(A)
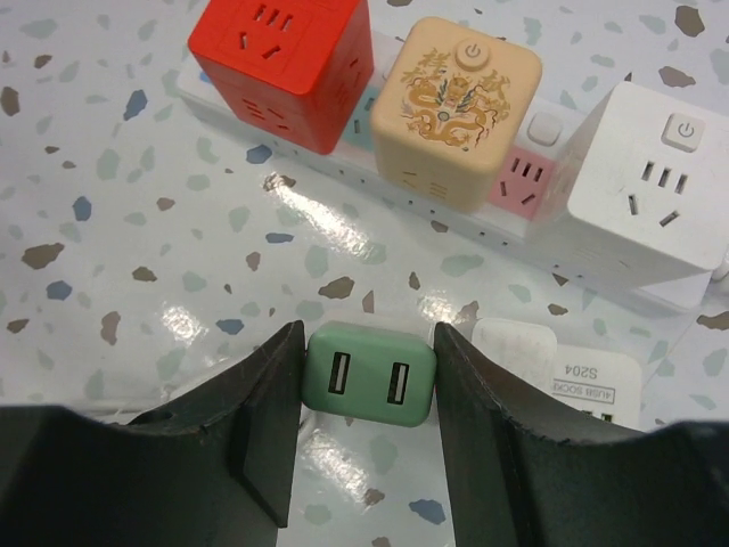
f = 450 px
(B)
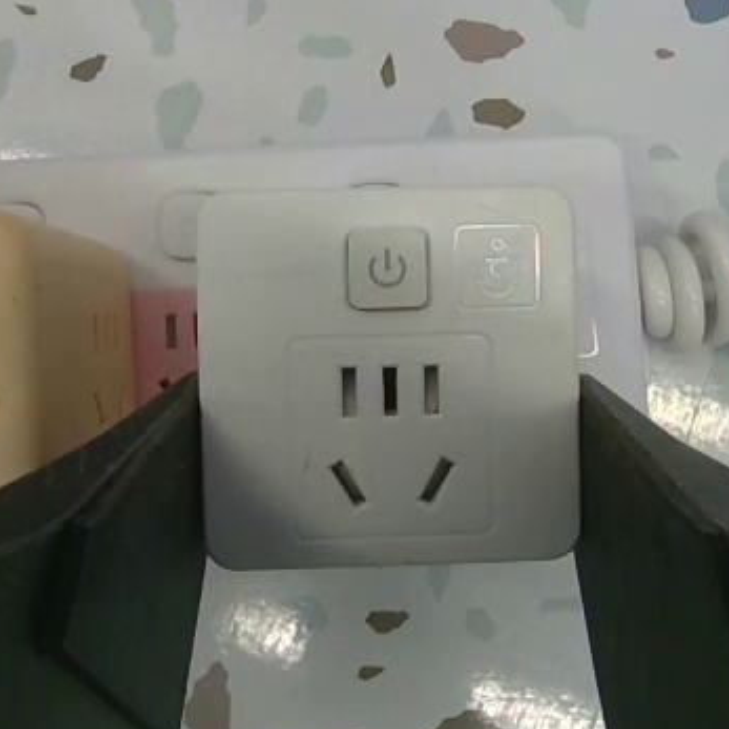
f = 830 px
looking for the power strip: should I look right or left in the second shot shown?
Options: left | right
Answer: left
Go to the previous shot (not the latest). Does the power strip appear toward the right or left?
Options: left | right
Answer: right
